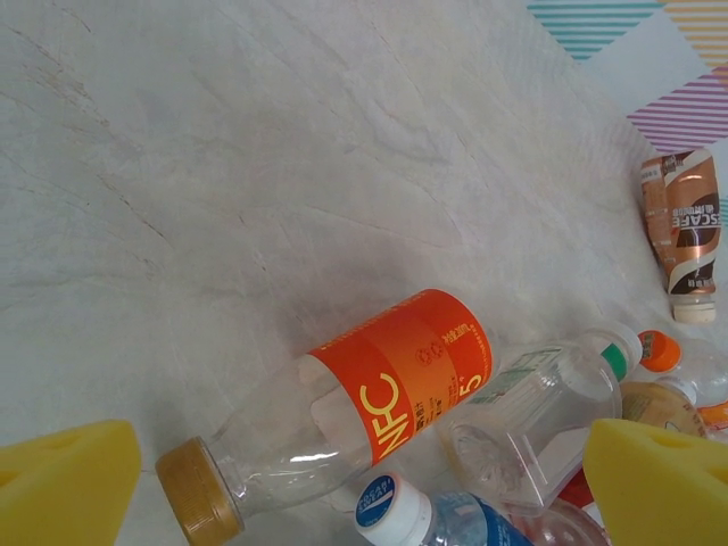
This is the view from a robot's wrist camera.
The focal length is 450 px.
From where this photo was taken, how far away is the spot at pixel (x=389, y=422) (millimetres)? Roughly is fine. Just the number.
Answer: 183
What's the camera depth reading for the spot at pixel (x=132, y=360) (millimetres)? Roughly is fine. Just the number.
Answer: 191
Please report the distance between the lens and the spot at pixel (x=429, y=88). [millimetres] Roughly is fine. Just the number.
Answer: 331
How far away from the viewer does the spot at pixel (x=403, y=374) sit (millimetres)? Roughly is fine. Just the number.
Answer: 189
